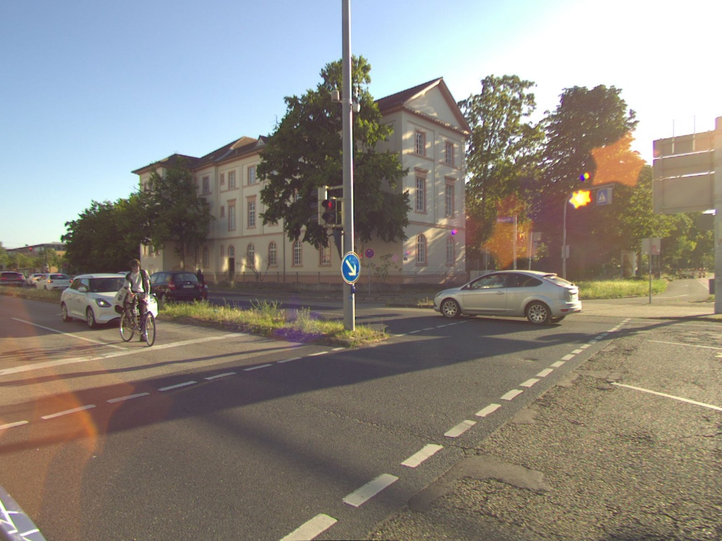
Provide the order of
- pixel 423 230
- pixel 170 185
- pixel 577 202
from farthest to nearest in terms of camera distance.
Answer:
pixel 170 185 → pixel 577 202 → pixel 423 230

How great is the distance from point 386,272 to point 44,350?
2524cm

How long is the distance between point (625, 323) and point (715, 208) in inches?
258

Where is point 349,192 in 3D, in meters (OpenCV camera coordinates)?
(-0.66, -4.45, 26.52)

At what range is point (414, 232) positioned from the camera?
32.8m

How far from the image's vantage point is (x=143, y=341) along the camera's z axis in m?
9.60

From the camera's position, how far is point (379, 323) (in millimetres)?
12711

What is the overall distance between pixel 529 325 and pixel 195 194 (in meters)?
45.7

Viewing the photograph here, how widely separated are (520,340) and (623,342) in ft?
6.07

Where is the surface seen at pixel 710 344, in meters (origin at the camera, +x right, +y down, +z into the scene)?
(6.50, 1.34, 8.55)

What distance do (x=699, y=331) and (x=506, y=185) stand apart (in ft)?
108

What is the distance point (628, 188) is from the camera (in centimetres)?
3550

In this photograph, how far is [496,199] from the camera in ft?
126

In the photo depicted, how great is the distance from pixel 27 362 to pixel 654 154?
1952cm

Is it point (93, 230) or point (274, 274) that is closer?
point (274, 274)

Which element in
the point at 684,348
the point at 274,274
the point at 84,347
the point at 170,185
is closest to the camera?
the point at 684,348

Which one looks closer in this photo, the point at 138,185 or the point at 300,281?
the point at 300,281

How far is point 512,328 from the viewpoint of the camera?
11.0 metres

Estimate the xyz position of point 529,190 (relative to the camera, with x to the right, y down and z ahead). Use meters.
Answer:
(15.84, -7.31, 42.73)

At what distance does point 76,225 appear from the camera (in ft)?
205

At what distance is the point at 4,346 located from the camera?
31.0ft

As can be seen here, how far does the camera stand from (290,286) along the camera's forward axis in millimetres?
33399

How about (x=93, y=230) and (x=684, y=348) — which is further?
(x=93, y=230)
